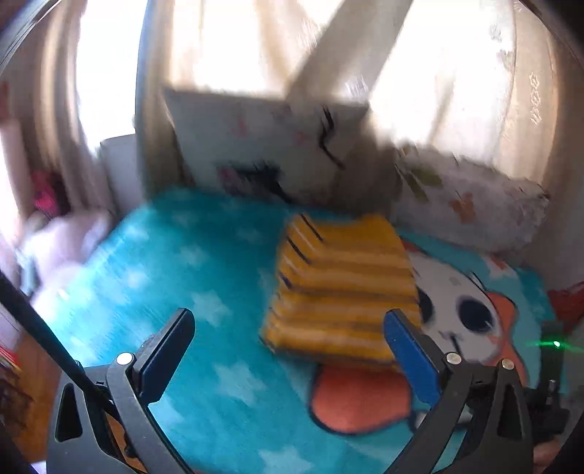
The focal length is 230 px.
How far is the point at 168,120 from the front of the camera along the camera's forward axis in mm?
449

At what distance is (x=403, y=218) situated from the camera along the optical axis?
1.561 feet

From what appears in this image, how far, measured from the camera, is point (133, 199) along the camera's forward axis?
2.363 ft

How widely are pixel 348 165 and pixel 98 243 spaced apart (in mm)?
843

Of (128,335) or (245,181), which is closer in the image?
(128,335)

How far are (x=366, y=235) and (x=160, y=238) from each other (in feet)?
1.296

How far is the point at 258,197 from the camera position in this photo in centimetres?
46.9

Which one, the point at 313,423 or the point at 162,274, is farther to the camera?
the point at 162,274

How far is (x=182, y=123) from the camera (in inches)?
13.65

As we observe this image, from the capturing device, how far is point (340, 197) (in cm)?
52.2

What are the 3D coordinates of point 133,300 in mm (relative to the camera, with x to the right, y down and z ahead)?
(-244, 89, 282)

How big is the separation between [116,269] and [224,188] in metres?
0.286

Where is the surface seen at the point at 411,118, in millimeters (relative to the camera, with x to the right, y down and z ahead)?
(246, -252, 348)

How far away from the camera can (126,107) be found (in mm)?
504

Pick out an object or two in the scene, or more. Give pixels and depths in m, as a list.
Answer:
- white printed pillow [270, 145]: 0.350 m
- turquoise cartoon blanket [190, 269]: 0.344 m
- floral pillow [471, 204]: 0.367 m

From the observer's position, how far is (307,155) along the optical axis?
36.2 centimetres

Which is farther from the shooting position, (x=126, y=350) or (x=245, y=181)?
(x=245, y=181)

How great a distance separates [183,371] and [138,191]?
734 millimetres
